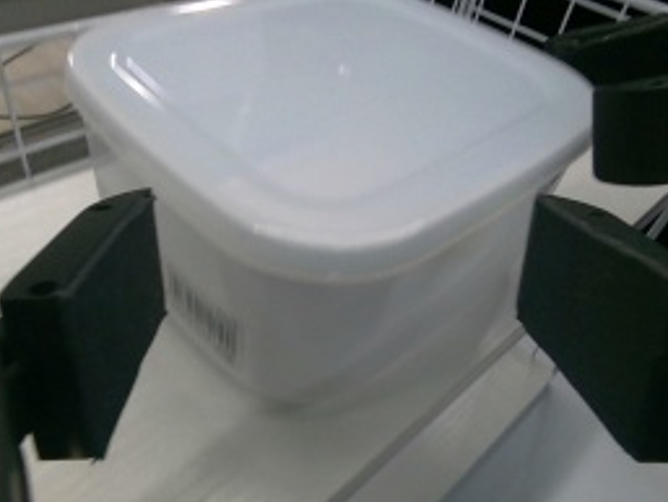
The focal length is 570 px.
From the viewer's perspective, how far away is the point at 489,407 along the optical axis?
378 millimetres

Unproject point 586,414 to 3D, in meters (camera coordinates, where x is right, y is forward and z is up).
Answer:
(0.176, 0.405, -0.115)

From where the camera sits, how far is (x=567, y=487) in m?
0.365

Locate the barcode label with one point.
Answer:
[209, 316]

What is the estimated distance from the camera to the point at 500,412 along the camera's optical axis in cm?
37.8

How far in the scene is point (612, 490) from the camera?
36.9 centimetres

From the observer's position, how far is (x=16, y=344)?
0.261 feet

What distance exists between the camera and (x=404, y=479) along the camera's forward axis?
0.334 meters

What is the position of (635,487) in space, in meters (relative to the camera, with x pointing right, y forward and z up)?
(0.193, 0.372, -0.152)

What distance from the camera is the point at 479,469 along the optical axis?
36.3 cm

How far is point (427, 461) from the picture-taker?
345 millimetres

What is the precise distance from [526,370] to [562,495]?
83mm
